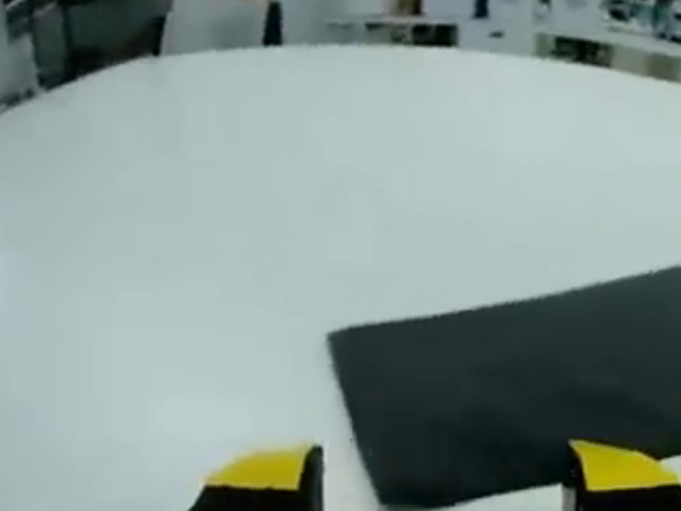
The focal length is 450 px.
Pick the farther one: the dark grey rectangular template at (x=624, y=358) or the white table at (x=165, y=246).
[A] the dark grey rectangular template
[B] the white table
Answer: B
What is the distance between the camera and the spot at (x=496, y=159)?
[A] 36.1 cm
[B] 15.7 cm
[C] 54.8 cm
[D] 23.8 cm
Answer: A
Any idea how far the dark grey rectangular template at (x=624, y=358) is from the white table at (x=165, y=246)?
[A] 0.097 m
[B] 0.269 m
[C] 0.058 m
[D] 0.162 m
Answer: B
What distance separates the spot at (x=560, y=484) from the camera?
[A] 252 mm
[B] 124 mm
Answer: B
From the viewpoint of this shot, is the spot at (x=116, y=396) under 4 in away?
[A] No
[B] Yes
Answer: A
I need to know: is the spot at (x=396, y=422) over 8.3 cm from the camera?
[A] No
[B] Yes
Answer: B
